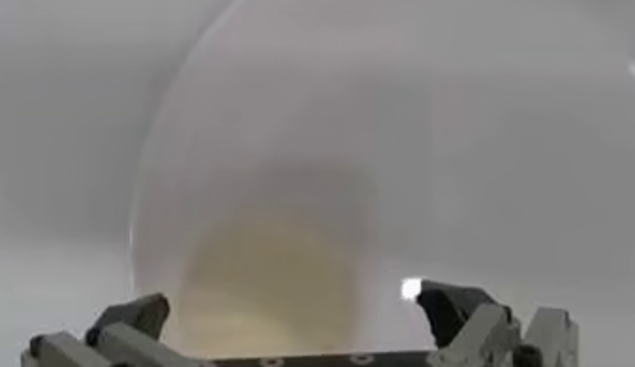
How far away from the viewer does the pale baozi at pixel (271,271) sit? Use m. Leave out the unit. 0.299
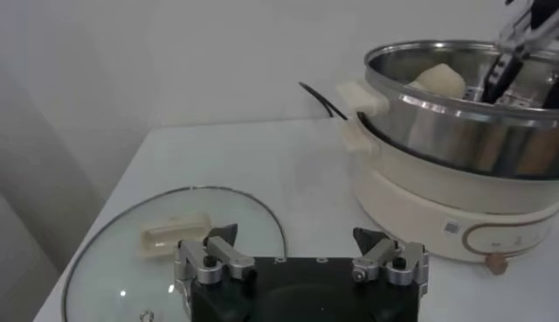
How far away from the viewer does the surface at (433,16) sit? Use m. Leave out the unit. 0.626
